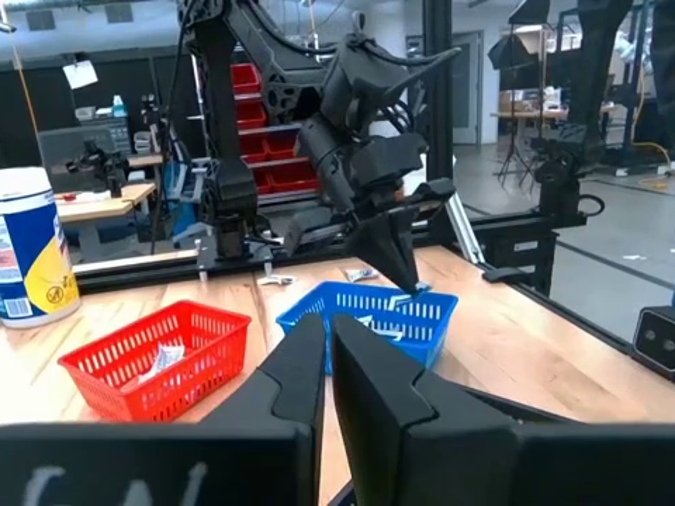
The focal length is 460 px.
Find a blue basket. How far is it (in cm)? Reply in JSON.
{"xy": [419, 316], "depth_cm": 47.2}
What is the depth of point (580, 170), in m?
0.771
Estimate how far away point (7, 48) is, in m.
3.803
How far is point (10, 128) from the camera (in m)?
3.771
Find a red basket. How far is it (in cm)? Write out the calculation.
Location: (107, 364)
Endpoints: (88, 401), (247, 326)
Apparent span = √((247 − 88)² + (401 − 326)²) = 176 px
Actual span ≈ 15.5 cm
Distance = focal length × actual span ÷ apparent span = 460 × 15.5 ÷ 176 = 40.5 cm
